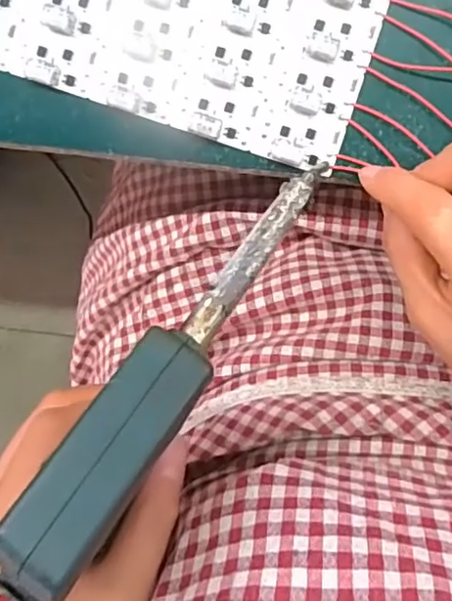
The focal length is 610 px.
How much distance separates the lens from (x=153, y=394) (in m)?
0.210

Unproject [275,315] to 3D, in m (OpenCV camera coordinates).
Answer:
(0.028, 0.006, 0.349)

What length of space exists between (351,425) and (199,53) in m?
0.191

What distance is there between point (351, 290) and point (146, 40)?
17.0 cm

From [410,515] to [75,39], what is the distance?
24.1 centimetres

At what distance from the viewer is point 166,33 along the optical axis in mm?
263

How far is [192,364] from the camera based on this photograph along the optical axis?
0.214 meters

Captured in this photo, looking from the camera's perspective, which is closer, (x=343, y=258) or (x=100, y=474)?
(x=100, y=474)

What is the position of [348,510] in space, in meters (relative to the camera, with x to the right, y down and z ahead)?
(0.044, 0.072, 0.235)

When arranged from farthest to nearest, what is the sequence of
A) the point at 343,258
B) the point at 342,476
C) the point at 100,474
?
the point at 343,258, the point at 342,476, the point at 100,474

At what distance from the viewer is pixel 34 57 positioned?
27.2 centimetres

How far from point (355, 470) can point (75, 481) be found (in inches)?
4.60

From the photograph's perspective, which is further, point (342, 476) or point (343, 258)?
point (343, 258)

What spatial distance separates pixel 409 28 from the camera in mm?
256

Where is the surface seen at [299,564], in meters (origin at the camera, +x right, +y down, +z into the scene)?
(0.025, 0.084, 0.220)

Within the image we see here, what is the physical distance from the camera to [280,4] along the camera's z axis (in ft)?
0.841

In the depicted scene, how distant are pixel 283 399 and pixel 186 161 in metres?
0.130

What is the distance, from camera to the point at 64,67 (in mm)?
272

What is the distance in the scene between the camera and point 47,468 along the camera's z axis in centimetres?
20.2

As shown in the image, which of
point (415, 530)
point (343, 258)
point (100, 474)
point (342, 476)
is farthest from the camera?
point (343, 258)

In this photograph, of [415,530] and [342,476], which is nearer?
[415,530]

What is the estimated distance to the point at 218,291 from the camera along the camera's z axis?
23.0 cm

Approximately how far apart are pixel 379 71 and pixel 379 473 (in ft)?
0.568
